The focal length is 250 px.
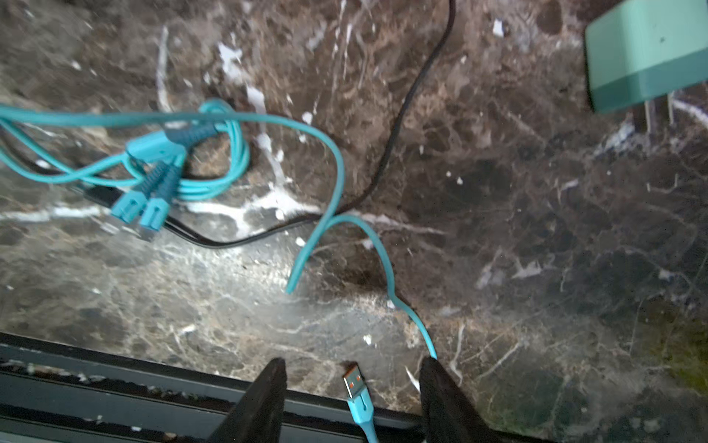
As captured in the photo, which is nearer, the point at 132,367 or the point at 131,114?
the point at 131,114

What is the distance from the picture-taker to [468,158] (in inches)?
5.84

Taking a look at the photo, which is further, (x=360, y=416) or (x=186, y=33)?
(x=360, y=416)

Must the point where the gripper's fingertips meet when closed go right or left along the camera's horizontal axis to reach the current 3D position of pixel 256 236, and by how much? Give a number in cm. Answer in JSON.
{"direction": "left", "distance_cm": 5.7}

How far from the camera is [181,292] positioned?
0.150 m

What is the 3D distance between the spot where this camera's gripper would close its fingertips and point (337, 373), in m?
0.079

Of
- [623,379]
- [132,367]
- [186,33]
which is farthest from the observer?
[623,379]

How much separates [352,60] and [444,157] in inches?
2.88

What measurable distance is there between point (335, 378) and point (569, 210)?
18.1 cm

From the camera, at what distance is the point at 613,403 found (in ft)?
0.584

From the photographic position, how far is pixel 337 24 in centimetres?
13.4

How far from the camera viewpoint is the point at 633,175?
0.510 feet

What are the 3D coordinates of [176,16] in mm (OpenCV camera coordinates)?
(-91, -103, 130)

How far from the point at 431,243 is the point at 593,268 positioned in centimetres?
11.1

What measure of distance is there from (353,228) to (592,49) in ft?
0.533

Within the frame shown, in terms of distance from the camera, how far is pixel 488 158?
0.149 metres

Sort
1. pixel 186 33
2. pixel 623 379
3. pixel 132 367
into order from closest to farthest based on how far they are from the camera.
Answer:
1. pixel 186 33
2. pixel 132 367
3. pixel 623 379

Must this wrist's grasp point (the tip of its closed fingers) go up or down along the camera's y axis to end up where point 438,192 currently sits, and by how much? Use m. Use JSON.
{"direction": "up", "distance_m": 0.070}

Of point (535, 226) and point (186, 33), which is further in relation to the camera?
point (535, 226)

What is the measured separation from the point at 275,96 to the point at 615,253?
9.16 inches

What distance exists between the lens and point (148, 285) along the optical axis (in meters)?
0.149

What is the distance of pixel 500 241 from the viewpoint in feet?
0.514

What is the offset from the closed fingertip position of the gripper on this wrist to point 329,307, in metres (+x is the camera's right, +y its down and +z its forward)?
(-0.014, -0.004, 0.061)

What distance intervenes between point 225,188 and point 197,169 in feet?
0.066

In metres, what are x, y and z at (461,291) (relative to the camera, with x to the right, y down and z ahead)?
(0.071, 0.038, 0.160)

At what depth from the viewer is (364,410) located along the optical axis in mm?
163

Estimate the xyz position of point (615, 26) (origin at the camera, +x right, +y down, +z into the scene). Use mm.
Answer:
(135, -95, 126)
